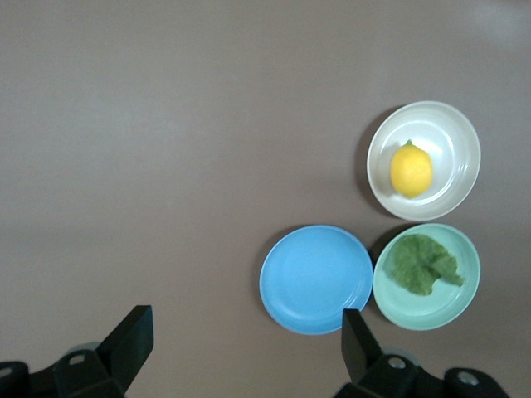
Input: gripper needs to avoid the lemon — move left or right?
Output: Left.
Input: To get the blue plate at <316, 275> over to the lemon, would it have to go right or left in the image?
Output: Right.
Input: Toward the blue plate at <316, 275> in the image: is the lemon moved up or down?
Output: Down.
